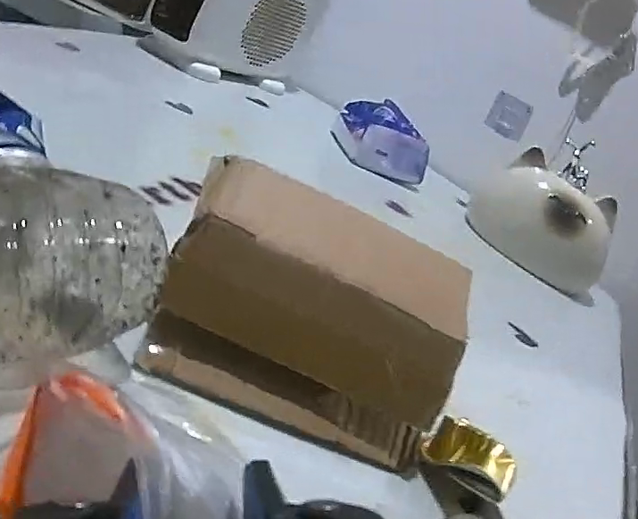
how far past point [93, 143] is point [513, 302], depth-wise
=> The front-to-back separation from point [93, 143] back to point [513, 302] is 0.152 metres.
What is the true 3D distance from point [93, 143] to point [513, 302]?
=> Taking depth into account, point [93, 143] and point [513, 302] are 0.381 metres apart.
Find how much deeper point [533, 372] is than point [245, 187] in this image.
=> The depth of point [533, 372] exceeds that of point [245, 187] by 0.180 metres.
